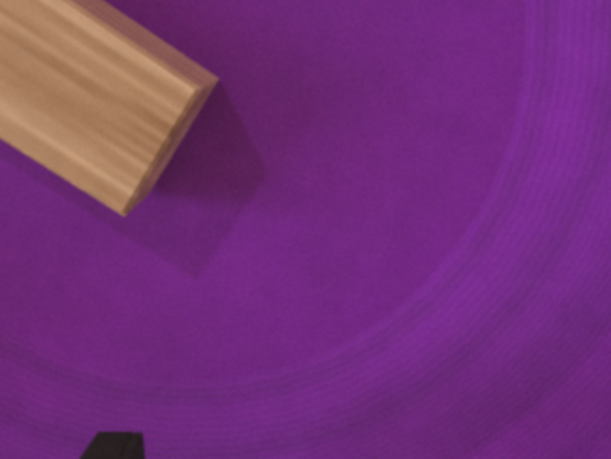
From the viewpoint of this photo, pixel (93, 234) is 17.9 cm away.
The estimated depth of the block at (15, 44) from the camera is 14.8 cm.
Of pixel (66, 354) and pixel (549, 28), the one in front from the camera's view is pixel (549, 28).
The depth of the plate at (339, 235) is 17.6 cm.
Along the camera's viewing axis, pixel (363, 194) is 17.3 cm out.
